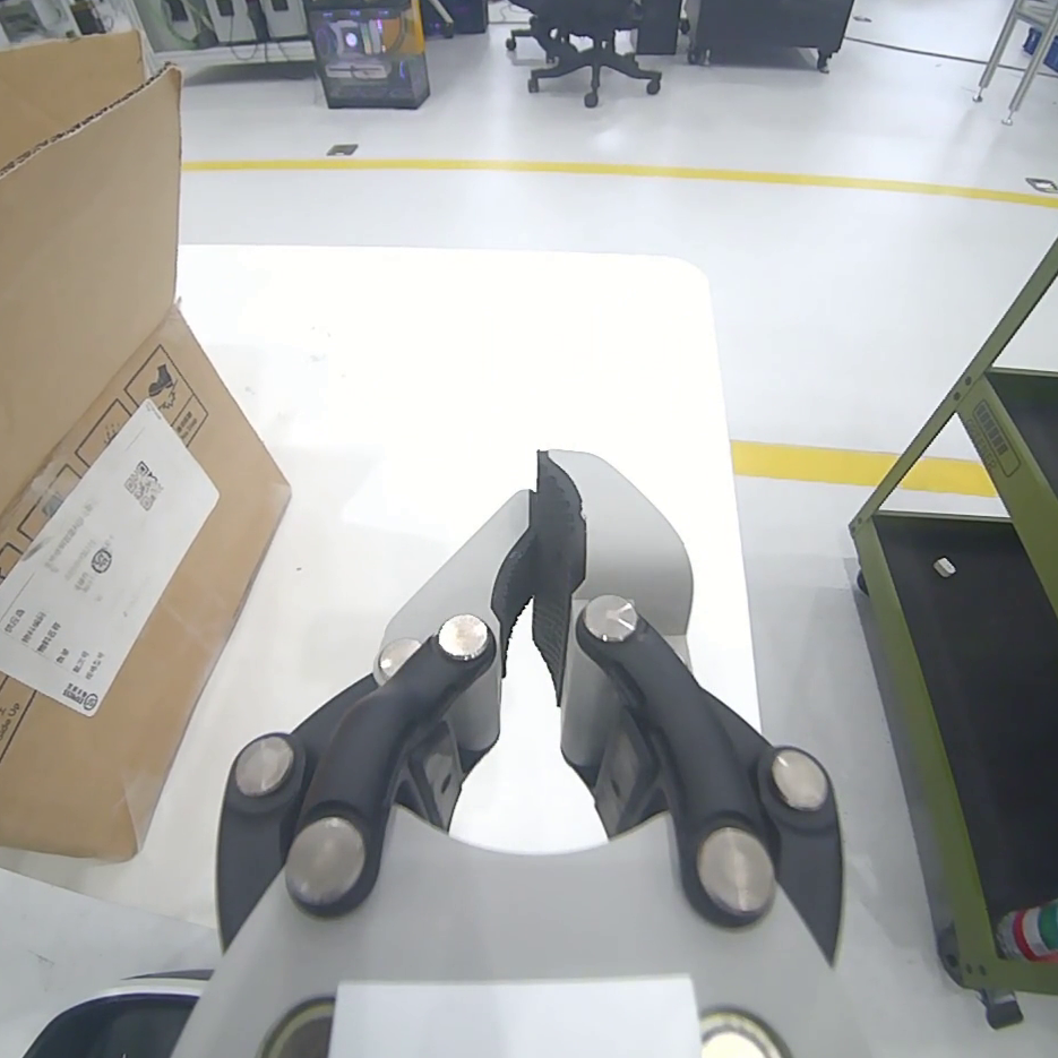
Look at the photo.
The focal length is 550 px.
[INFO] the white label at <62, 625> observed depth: 0.223 metres
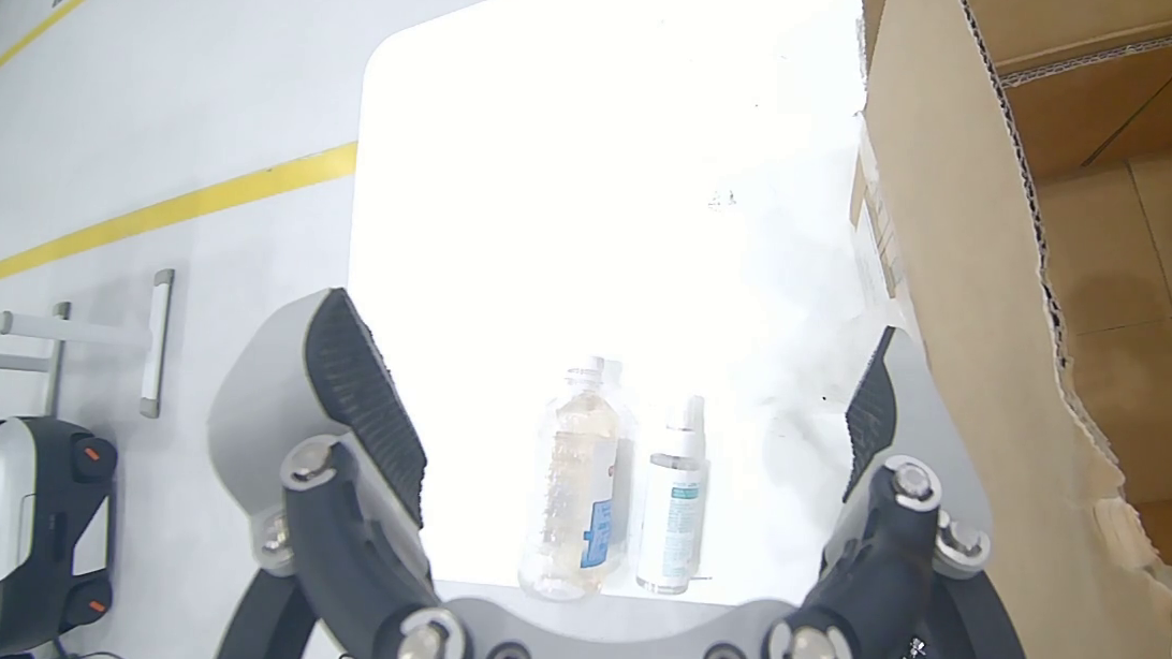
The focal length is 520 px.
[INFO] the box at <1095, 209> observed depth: 0.332 metres
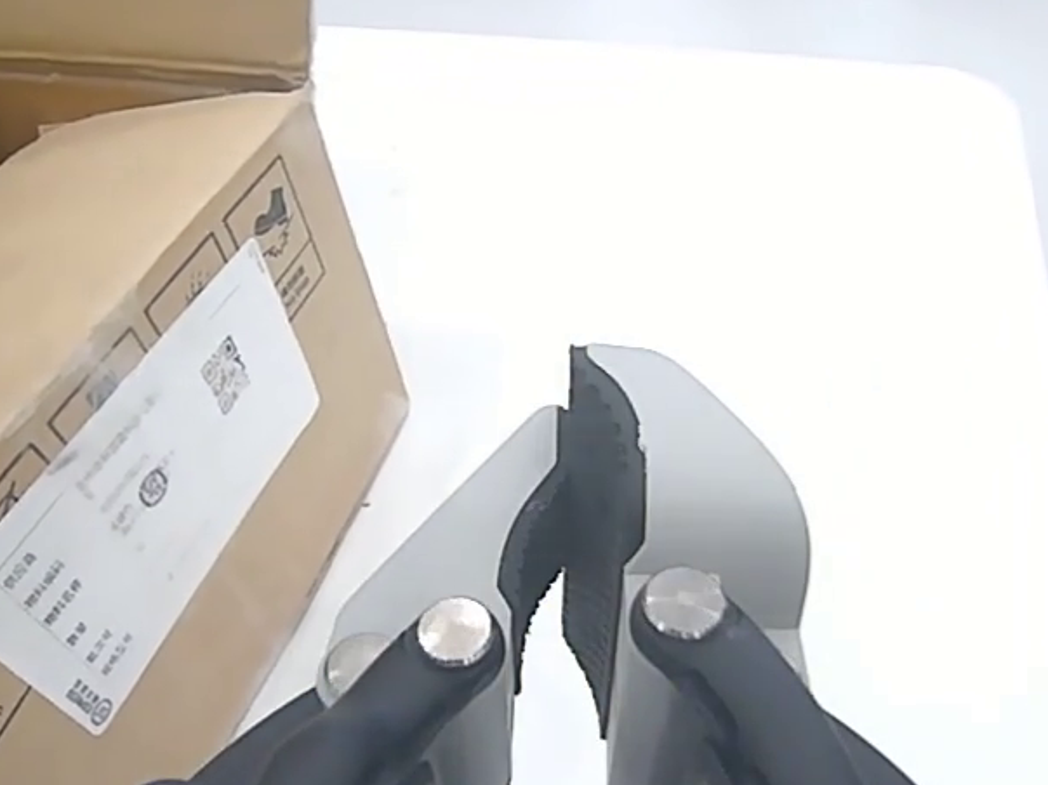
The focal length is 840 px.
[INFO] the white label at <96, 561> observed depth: 0.220 metres
